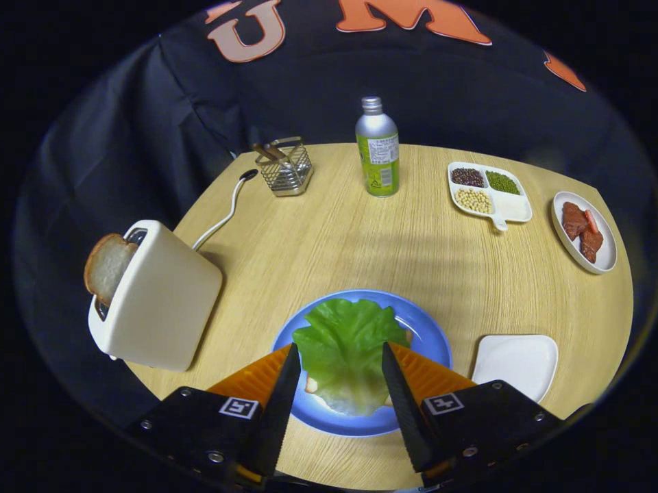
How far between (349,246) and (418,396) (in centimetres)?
28.2

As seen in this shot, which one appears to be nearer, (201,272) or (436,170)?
(201,272)

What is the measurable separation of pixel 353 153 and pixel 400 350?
51.1cm

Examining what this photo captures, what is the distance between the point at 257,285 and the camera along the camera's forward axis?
1.106ft

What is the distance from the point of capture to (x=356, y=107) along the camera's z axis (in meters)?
0.515

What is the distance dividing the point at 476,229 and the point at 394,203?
14.9cm

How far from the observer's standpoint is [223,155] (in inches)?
32.79

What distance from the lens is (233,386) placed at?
80 mm

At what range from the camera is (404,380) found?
0.085 meters

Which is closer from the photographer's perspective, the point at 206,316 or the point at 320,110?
the point at 206,316

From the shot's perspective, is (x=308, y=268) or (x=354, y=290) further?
(x=308, y=268)

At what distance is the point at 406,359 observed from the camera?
108mm

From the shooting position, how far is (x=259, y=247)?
38.6cm

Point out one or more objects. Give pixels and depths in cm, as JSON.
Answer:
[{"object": "plate", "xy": [425, 327], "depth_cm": 21.8}]

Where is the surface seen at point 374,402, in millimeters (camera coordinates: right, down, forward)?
(44, 180, 171)

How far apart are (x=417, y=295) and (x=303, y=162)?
14.07 inches

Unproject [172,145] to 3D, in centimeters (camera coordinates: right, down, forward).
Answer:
(-63.2, -47.1, 64.9)

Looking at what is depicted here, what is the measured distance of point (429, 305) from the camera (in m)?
0.256
